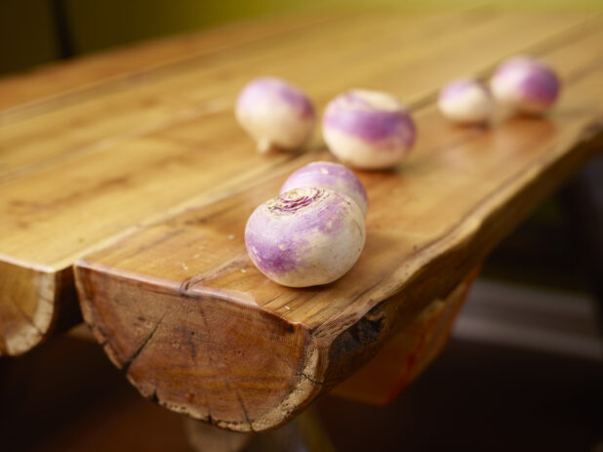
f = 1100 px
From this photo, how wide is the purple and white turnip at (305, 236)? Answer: About 7.5 cm.
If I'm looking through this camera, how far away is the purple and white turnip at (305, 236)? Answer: About 68.8 cm.
